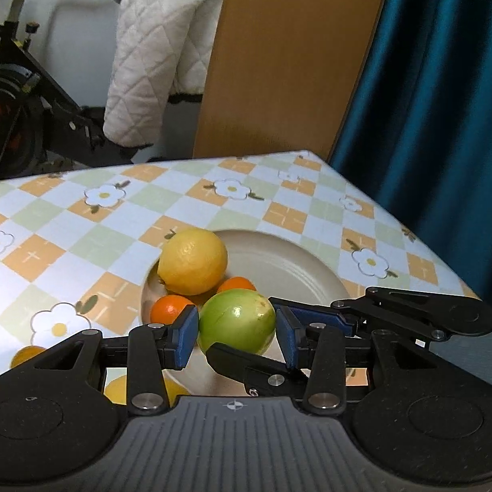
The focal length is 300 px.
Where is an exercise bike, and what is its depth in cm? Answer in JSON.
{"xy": [20, 115], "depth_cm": 82.7}
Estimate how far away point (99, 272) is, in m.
0.269
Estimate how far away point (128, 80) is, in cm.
63.4
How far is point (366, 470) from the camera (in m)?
0.038
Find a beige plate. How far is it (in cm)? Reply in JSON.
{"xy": [281, 270], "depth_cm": 31.1}
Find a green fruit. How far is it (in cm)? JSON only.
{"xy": [239, 318], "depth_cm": 14.4}
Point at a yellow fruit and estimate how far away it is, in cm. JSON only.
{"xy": [192, 264], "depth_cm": 23.8}
